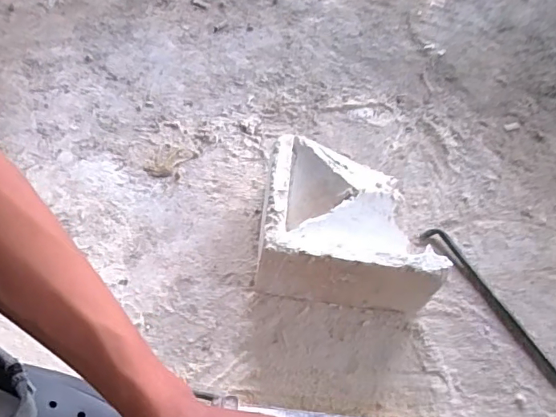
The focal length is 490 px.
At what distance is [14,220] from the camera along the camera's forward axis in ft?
1.004

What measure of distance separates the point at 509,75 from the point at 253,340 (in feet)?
2.138

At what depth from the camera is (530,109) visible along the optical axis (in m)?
0.837

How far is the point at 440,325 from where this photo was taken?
0.595 meters

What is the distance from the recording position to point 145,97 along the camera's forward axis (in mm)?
753

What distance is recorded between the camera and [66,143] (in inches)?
26.81

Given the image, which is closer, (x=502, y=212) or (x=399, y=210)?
(x=399, y=210)

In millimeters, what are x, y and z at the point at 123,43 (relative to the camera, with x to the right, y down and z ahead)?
(-263, -280, 819)

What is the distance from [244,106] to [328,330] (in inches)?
14.88

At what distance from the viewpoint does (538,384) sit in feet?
1.871

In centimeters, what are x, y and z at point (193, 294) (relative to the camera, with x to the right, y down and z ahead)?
(-10.0, 10.2, 57.6)

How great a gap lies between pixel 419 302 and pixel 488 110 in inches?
16.02

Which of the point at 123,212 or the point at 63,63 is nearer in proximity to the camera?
the point at 123,212

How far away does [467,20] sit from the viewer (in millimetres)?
938

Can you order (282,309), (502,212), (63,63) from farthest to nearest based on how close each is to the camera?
1. (63,63)
2. (502,212)
3. (282,309)

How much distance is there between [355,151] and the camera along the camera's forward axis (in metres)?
0.741

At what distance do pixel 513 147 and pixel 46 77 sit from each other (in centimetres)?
73.8

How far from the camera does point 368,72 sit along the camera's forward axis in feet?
2.791

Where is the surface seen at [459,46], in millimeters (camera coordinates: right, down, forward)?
(321, -287, 890)

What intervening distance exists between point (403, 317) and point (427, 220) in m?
0.154

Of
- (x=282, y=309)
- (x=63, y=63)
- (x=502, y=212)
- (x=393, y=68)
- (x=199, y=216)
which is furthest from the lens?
(x=393, y=68)

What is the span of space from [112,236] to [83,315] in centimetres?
29.8

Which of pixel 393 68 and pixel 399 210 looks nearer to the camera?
pixel 399 210
